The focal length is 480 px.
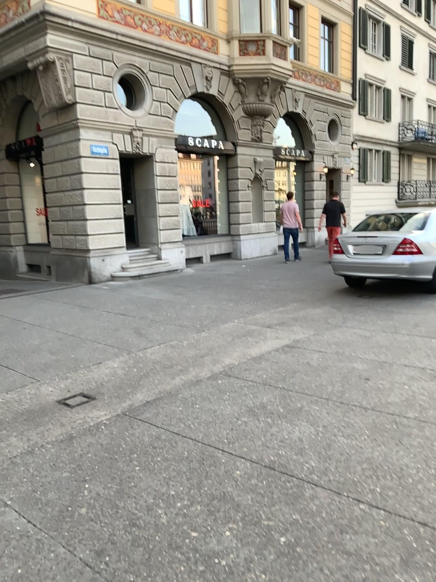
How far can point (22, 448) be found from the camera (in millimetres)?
3234

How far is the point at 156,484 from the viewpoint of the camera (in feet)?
8.84

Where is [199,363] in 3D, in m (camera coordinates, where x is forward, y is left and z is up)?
(4.86, 0.19, -0.75)

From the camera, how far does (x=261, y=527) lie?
2277mm

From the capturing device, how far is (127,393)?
4.16 metres

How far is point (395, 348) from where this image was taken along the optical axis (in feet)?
16.3

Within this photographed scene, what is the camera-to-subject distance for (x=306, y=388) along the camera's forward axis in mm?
4020

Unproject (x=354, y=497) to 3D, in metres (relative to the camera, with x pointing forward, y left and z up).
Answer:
(2.46, -0.69, -1.06)

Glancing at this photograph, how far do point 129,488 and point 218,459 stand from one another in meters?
0.56

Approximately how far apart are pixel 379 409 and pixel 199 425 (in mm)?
1311

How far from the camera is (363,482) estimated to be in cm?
260

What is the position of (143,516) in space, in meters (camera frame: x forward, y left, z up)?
(2.41, 0.38, -1.13)

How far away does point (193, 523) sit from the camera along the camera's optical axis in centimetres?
233

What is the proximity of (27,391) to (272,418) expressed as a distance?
2.26 m

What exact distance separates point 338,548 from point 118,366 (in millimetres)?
3237

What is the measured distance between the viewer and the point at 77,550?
7.21ft
